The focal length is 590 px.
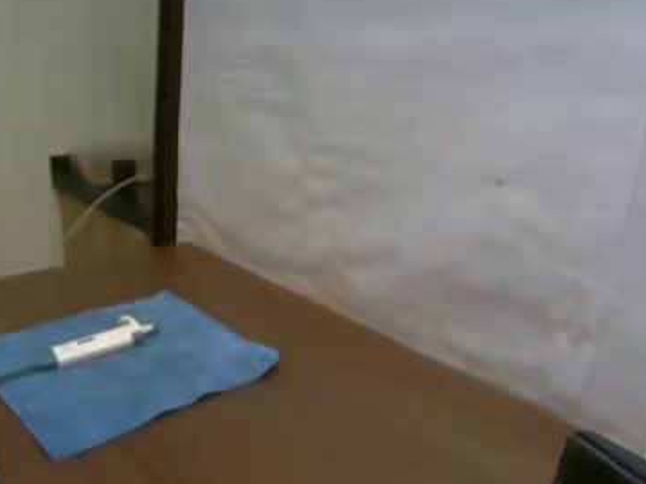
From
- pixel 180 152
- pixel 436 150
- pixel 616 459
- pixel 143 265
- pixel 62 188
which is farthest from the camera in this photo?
pixel 62 188

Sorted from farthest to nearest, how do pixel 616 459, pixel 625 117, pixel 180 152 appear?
pixel 180 152
pixel 625 117
pixel 616 459

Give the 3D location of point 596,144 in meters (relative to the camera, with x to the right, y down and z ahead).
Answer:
(0.281, -0.100, 0.636)

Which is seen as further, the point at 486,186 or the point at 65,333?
the point at 65,333

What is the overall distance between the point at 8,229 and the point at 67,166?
0.28m

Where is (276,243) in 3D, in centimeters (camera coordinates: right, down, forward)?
(-8.3, 0.4, 102.2)

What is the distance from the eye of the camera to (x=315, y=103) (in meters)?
0.91

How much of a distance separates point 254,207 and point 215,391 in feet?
1.41

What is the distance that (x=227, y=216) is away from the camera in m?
1.11

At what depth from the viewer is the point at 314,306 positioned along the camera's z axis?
3.110 ft

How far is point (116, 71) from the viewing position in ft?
6.58

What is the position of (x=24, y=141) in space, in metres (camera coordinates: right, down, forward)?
(-0.965, -0.326, 1.837)

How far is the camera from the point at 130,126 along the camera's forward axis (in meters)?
2.09

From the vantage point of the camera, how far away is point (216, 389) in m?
0.69

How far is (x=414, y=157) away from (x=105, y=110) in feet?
5.05

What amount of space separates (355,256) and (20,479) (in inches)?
21.02

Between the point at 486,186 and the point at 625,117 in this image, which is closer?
the point at 625,117

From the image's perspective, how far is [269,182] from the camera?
3.340 feet

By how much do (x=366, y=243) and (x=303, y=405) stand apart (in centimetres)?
28.3

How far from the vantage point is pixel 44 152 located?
1.90 meters

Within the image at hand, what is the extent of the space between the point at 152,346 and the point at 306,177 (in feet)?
1.18

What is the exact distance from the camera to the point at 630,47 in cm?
60.2

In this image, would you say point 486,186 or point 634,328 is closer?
point 634,328
